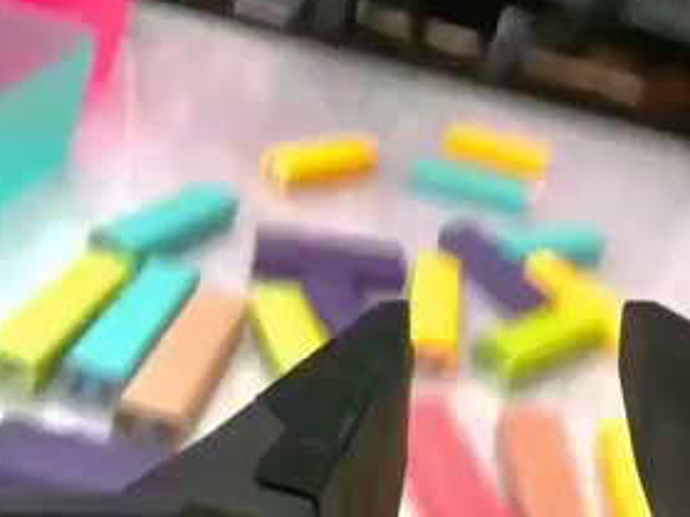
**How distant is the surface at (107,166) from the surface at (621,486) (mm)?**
About 311 millimeters apart.

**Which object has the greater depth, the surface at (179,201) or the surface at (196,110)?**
I'd go with the surface at (196,110).

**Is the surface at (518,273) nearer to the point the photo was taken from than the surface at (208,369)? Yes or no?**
No

